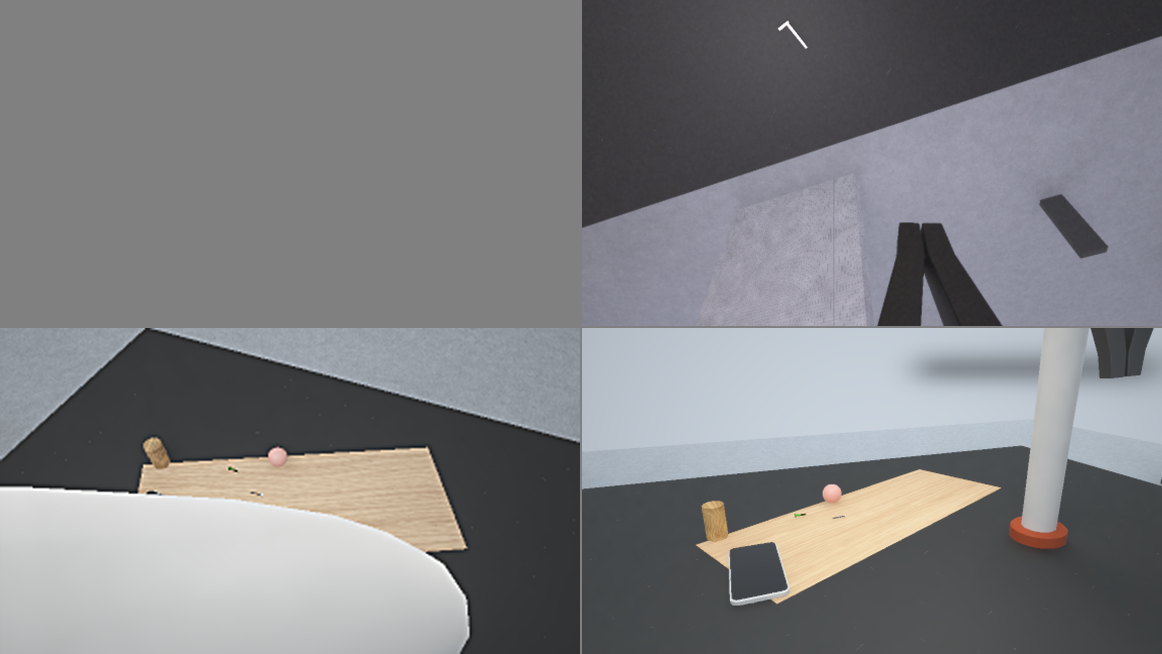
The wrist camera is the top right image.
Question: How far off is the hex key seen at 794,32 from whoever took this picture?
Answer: Around 12.6in

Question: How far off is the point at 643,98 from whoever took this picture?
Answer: Around 13.9in

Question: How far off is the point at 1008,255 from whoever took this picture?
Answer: Around 77.4in

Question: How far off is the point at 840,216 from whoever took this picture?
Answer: Around 46.7in

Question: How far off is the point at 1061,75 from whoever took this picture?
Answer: Around 45.7in

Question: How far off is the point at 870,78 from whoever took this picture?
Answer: Around 14.6in

